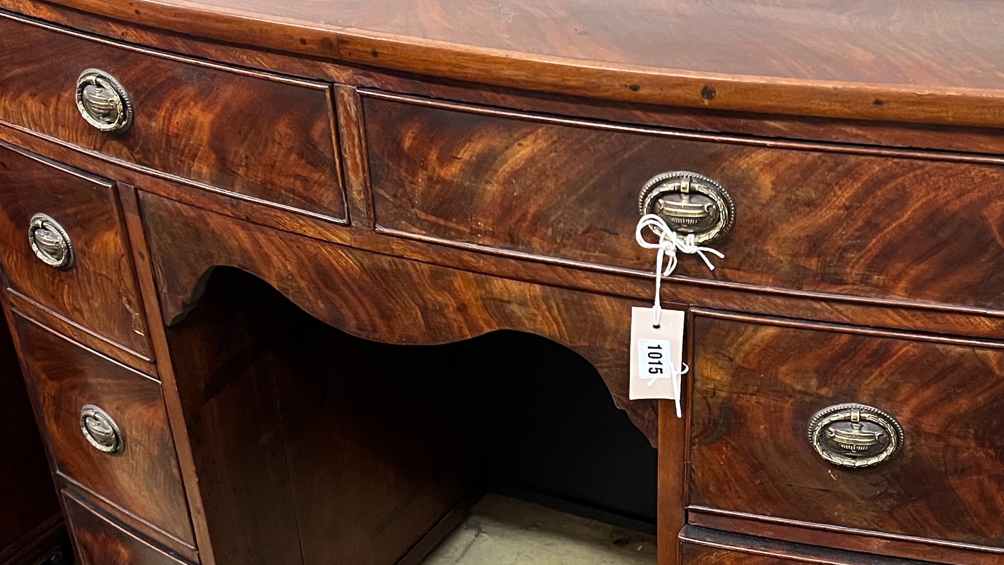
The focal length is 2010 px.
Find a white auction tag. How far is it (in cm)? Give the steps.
Pixel: (656, 354)
Edge pixels: (655, 309), (657, 399)
Size in pixels = sqrt((657 - 655)^2 + (399 - 309)^2) = 90 px
Physical size: about 5.9 cm
Distance from the camera = focal length * physical size / size in pixels = 2010 * 5.9 / 90 = 131.8 cm
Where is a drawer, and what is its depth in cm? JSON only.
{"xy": [767, 195], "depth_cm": 123.5}
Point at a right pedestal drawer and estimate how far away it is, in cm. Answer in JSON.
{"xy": [864, 430], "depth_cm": 130.1}
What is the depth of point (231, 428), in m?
1.643
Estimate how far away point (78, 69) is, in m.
1.438
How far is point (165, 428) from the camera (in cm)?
160.9
